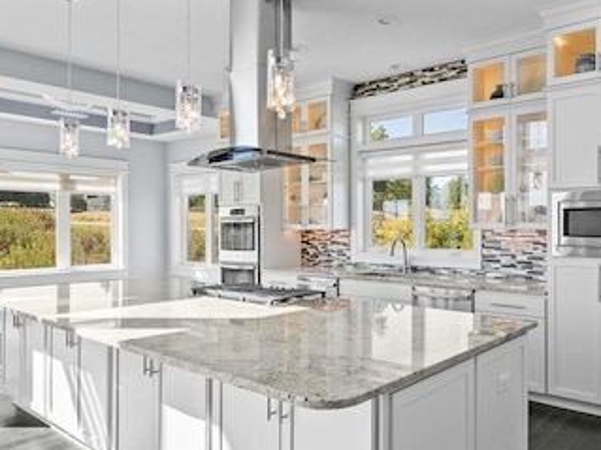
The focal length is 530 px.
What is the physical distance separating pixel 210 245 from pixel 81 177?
74.1 inches

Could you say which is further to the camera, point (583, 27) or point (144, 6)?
point (144, 6)

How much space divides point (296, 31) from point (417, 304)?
2.41m

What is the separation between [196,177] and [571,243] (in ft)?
19.2

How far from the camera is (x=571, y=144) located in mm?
3446

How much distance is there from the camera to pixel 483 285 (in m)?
3.95

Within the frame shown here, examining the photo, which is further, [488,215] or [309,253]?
[309,253]

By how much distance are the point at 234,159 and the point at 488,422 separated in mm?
2091

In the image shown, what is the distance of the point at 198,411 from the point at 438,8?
304 cm

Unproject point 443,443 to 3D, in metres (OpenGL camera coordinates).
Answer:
(0.52, -0.79, -1.83)

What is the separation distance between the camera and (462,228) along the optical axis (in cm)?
486

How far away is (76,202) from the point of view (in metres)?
7.90

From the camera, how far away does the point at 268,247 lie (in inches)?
234

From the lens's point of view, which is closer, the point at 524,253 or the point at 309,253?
the point at 524,253

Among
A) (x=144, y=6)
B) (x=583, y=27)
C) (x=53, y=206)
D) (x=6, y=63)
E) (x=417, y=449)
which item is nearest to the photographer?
(x=417, y=449)

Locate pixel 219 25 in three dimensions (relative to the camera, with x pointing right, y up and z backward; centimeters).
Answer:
(-57, 153, -425)

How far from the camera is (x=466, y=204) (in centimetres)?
479

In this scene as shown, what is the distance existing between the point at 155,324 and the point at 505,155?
292 centimetres

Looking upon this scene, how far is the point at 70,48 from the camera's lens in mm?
4944

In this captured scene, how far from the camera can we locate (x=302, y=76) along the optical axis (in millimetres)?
5597

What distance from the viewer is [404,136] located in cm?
537

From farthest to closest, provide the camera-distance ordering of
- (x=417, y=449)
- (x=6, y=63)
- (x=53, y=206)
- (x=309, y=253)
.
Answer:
(x=53, y=206) > (x=309, y=253) > (x=6, y=63) > (x=417, y=449)

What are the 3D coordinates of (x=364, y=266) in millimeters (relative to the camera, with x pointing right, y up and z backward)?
(734, -455, -5724)
